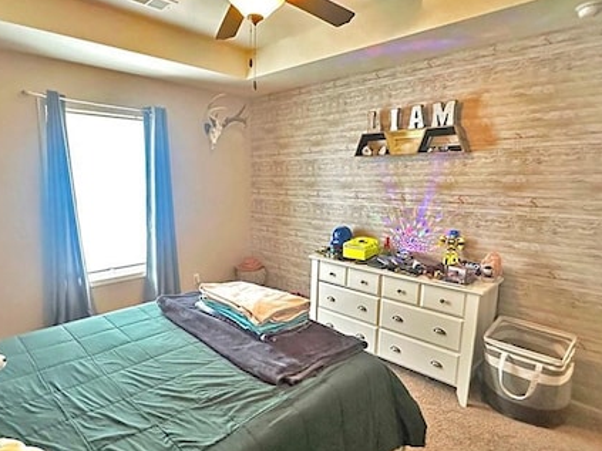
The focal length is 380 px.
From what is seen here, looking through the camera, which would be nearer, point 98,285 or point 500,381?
point 500,381

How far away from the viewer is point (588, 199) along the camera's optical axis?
2437 mm

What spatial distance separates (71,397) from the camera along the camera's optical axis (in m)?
1.36

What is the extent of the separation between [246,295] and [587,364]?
2.11m

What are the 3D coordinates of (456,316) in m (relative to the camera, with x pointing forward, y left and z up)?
(2.53, -0.96, -0.59)

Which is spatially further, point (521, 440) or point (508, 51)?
point (508, 51)

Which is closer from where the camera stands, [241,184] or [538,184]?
[538,184]

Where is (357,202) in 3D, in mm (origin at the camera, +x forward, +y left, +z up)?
(3456, -475, 193)

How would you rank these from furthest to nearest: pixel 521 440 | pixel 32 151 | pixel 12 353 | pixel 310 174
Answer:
pixel 310 174, pixel 32 151, pixel 521 440, pixel 12 353

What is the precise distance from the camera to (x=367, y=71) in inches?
130

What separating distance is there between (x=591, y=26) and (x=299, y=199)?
7.79ft

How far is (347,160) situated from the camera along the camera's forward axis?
350cm

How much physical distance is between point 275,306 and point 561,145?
1.97 meters

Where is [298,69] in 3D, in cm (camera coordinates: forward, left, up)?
(314, 5, 126)

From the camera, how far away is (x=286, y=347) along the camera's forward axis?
181cm

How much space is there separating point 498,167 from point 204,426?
244cm

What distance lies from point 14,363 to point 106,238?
172cm

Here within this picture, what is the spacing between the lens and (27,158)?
2592 millimetres

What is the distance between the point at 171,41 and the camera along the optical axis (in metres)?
2.78

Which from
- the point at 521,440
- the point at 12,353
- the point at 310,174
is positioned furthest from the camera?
the point at 310,174

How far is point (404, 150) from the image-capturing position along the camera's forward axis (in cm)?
304

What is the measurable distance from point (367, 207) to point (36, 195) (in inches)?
105

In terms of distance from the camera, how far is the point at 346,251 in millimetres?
3105
